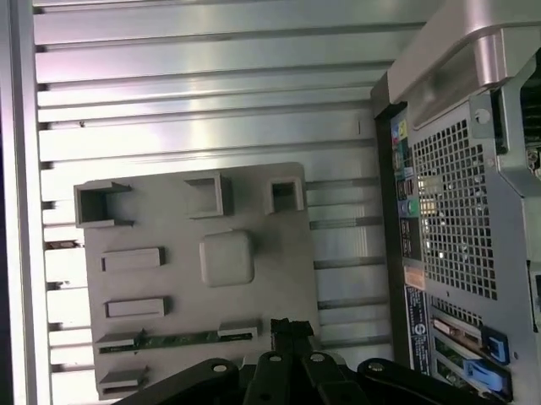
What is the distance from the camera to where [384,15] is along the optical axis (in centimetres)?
34.0

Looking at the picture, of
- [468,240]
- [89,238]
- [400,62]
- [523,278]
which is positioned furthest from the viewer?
[89,238]

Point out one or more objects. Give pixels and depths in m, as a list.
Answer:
- ram (177, 339): 0.309 m

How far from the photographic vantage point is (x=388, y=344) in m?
0.329

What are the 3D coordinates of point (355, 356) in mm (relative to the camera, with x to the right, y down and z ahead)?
(85, 147, 329)

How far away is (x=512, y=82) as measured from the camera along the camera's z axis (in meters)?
0.184

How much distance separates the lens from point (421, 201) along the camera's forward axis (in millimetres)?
274

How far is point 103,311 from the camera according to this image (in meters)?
0.307

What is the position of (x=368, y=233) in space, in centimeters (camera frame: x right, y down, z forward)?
(9.9, 2.6, 33.3)

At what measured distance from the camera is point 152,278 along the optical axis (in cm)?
31.9

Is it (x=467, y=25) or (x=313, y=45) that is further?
(x=313, y=45)

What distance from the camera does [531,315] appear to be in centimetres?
16.6

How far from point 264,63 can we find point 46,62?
22.0 centimetres

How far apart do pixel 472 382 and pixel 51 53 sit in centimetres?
46.0

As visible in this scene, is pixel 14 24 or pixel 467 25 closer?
pixel 467 25

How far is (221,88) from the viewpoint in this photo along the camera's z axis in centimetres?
33.7

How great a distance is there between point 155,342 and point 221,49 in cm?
29.2

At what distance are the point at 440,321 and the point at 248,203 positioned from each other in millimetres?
200
